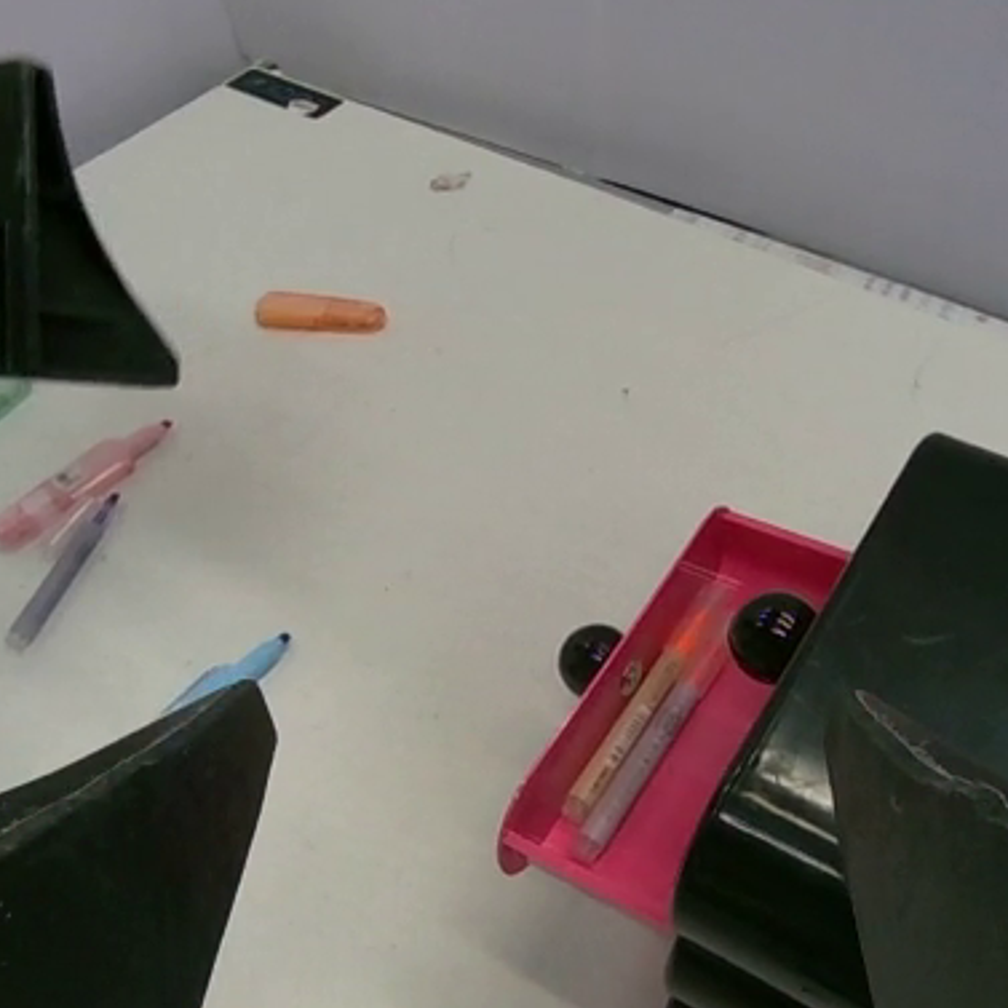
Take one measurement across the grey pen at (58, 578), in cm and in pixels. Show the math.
Physical size ≈ 10.5 cm
Endpoints: (13, 649), (114, 492)
Size in the image = √((114 − 13)² + (649 − 492)²) = 187 px
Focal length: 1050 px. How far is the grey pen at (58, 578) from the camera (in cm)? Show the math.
Distance = focal length × physical size / size in the image = 1050 × 10.5 / 187 = 59.0 cm
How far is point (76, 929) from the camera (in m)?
0.095
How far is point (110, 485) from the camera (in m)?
0.599
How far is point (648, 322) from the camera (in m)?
0.673
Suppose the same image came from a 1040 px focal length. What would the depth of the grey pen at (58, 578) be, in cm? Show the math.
Distance = focal length × physical size / size in the image = 1040 × 10.5 / 187 = 58.4 cm
